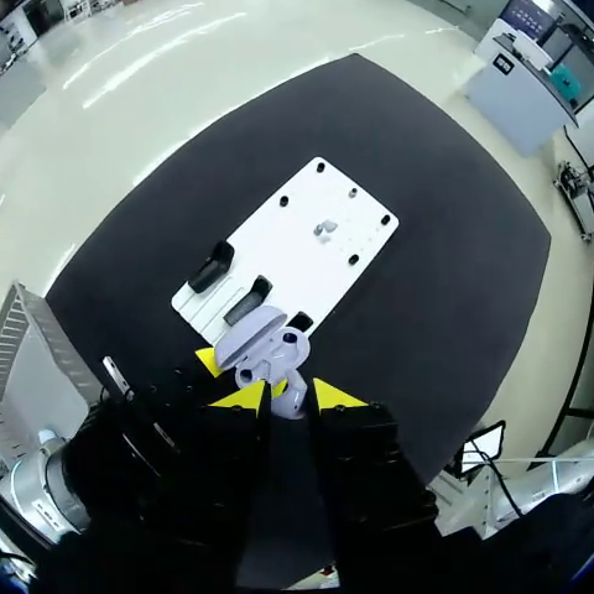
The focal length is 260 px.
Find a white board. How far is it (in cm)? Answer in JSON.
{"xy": [308, 271], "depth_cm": 32.8}
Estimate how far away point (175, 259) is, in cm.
32.0
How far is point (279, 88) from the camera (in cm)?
39.8
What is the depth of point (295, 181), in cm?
35.2
